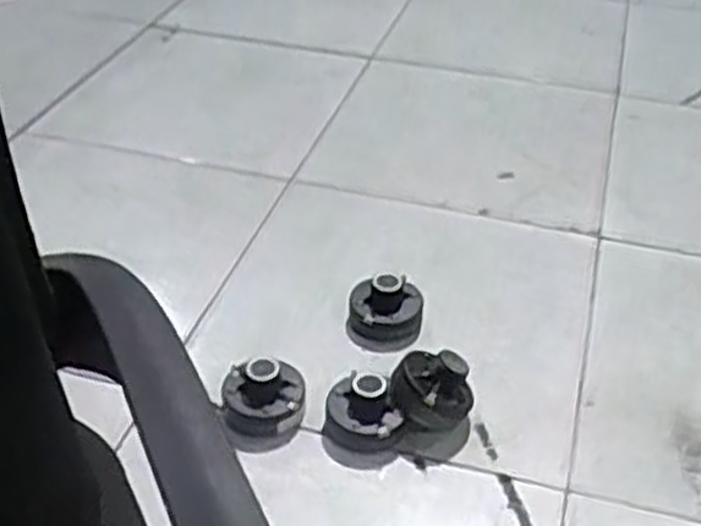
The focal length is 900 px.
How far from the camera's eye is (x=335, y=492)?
2.580ft

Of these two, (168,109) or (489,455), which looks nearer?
(489,455)

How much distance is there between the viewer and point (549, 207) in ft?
3.547

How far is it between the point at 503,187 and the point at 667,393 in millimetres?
341

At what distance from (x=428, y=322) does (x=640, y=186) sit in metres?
0.348

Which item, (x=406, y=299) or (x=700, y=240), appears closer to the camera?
(x=406, y=299)

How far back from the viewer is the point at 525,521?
0.765 m

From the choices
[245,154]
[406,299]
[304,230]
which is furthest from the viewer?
[245,154]

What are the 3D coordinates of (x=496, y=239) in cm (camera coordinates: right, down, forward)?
(17.2, -2.8, 106.5)

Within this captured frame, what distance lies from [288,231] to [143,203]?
200mm

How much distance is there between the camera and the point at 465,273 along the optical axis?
99.8cm

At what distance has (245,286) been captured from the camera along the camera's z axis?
3.325 ft

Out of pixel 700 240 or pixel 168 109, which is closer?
pixel 700 240

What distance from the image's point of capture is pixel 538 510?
2.523 feet

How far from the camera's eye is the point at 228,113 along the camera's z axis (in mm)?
1296

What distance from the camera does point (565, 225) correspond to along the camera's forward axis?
107.4 cm

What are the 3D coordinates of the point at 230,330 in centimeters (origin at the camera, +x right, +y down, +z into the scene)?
(-13.4, 7.6, 100.7)

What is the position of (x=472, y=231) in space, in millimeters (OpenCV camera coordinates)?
(144, -37, 1062)

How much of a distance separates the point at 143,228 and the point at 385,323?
356 mm

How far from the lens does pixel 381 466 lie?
2.641 feet

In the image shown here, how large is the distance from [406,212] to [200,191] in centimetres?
25.4

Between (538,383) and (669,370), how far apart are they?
13.8 centimetres

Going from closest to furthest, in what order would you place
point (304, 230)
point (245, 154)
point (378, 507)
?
point (378, 507), point (304, 230), point (245, 154)
